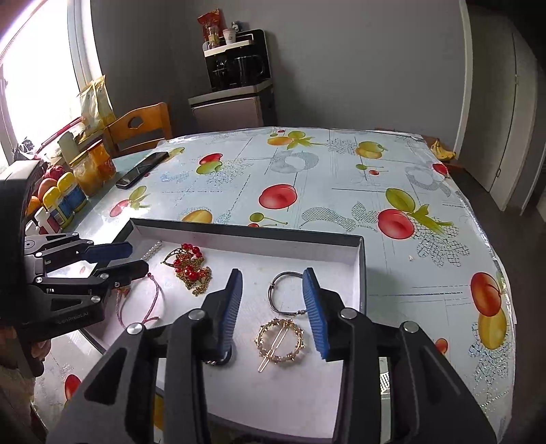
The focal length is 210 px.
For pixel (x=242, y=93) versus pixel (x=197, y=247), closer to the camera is pixel (x=197, y=247).
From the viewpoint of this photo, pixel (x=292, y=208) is 27.5 cm away.
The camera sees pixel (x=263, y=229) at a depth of 19.9 cm.
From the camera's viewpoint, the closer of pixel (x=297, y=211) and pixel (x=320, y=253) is pixel (x=320, y=253).
